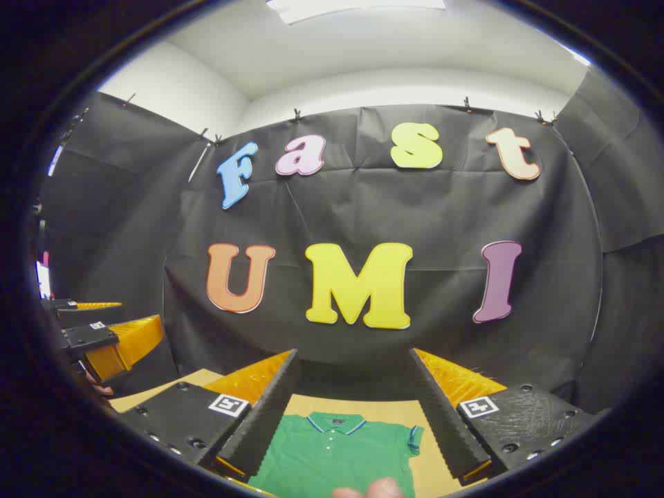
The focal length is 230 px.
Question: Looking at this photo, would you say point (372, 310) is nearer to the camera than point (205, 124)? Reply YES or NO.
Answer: YES

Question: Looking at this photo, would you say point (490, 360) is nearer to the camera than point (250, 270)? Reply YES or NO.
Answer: YES

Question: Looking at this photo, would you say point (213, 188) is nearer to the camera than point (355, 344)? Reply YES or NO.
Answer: NO

